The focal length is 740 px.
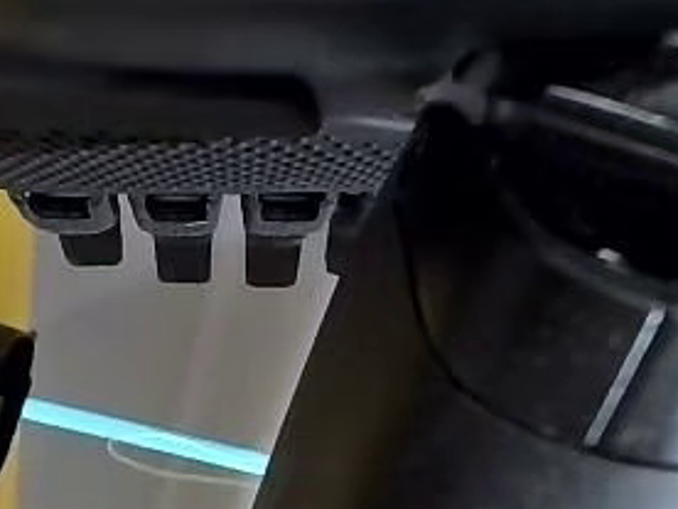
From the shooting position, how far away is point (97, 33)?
61mm

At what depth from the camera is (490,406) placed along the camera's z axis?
71mm

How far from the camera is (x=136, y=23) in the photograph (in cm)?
6.0

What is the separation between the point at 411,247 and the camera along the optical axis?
71 millimetres

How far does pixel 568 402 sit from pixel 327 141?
3.8 centimetres

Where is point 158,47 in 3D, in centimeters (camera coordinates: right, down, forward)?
(-1.5, -1.7, 6.2)

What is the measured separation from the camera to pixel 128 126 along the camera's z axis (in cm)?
7.2

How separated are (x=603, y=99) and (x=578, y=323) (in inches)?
0.73

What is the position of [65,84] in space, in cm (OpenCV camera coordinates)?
(-2.5, -1.5, 6.7)

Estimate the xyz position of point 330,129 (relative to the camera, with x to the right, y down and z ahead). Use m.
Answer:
(-0.001, -0.013, 0.079)

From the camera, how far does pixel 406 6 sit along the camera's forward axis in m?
0.06

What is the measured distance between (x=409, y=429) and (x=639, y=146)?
32mm

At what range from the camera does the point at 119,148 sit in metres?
0.09

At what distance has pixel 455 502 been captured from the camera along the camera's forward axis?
7.4 centimetres

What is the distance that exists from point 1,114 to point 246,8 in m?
0.03

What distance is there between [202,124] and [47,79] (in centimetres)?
1.4

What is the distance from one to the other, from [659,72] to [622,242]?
0.01m

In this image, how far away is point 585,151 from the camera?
6.4 centimetres
